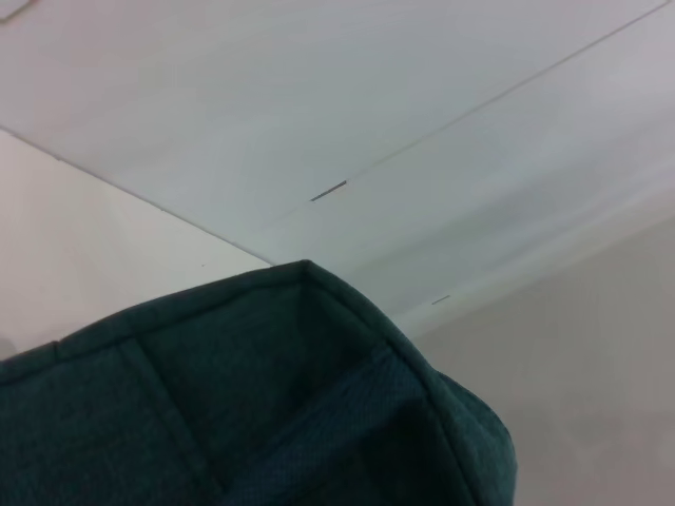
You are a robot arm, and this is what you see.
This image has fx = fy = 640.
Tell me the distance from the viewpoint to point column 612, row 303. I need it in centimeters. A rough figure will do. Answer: Depth: 143 centimeters.
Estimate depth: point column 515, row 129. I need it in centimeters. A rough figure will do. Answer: About 69 centimeters from the camera.
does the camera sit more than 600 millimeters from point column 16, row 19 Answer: Nope
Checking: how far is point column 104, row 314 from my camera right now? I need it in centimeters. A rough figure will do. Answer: 42 centimeters, roughly.
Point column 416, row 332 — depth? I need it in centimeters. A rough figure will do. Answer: I'd estimate 147 centimeters.
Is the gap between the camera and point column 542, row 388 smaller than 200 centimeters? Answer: Yep
